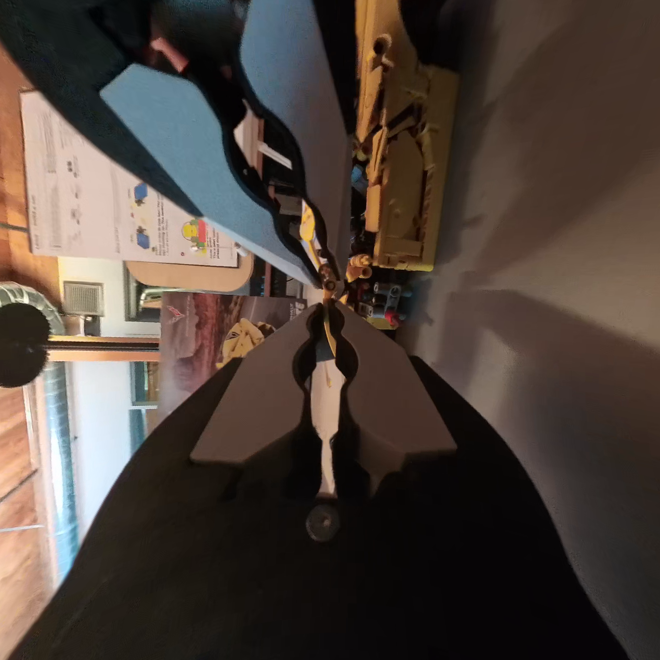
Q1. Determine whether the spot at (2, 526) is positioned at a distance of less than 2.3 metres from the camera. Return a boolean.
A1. false

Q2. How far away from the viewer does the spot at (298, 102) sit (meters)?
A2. about 0.09 metres

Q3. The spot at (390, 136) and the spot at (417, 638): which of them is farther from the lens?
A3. the spot at (390, 136)

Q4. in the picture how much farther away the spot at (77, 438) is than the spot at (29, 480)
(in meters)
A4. about 0.51 metres

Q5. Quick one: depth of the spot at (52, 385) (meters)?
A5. about 2.65 metres

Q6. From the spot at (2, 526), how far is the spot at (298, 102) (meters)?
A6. about 4.98 metres

